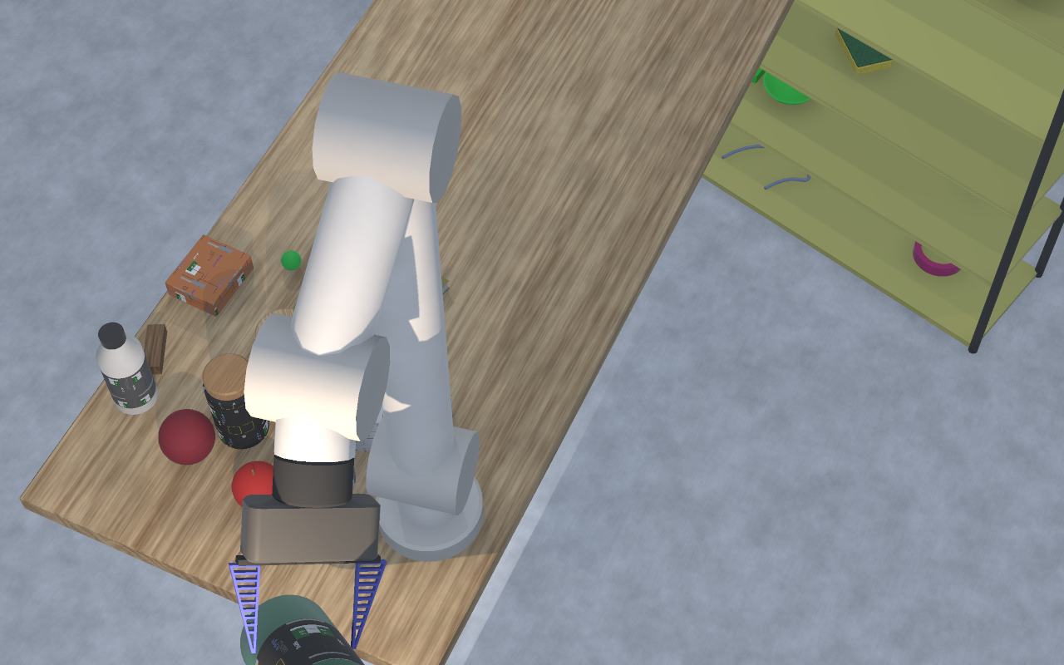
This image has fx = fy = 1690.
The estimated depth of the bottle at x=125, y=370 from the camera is 1.99 meters.
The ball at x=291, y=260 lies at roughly 2.17 meters from the camera.
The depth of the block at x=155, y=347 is 2.10 meters.
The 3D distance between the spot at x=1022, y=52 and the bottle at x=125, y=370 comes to 1.53 meters.
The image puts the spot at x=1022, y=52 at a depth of 2.70 meters.
